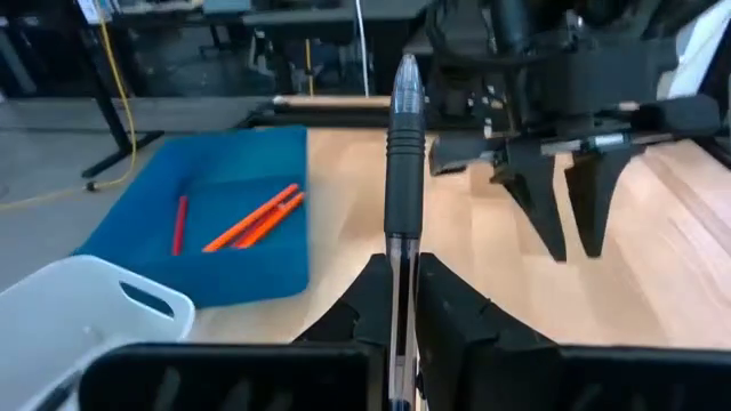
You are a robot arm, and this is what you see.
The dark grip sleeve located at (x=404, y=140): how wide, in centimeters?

1.0 centimeters.

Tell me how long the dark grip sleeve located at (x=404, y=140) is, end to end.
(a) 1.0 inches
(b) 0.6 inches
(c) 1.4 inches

(c) 1.4 inches

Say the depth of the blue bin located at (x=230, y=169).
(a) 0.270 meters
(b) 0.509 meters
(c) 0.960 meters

(b) 0.509 meters

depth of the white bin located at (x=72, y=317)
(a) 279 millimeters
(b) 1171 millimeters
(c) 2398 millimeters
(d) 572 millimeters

(a) 279 millimeters

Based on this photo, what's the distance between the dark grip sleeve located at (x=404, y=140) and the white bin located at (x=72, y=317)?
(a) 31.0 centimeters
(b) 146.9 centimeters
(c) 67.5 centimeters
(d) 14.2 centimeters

(a) 31.0 centimeters

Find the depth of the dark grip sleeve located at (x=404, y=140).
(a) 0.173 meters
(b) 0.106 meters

(b) 0.106 meters

